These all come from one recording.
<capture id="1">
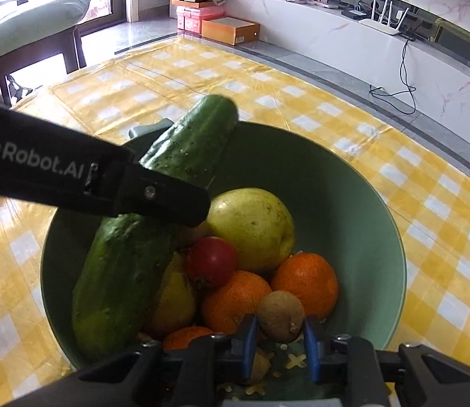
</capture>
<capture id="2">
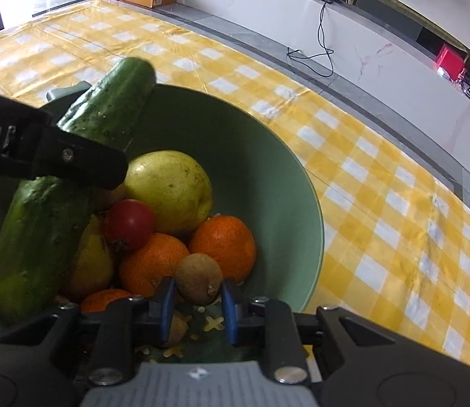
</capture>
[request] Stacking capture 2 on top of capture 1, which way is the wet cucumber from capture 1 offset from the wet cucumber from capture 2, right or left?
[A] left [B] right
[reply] B
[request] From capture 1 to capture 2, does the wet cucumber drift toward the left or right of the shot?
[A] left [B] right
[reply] A
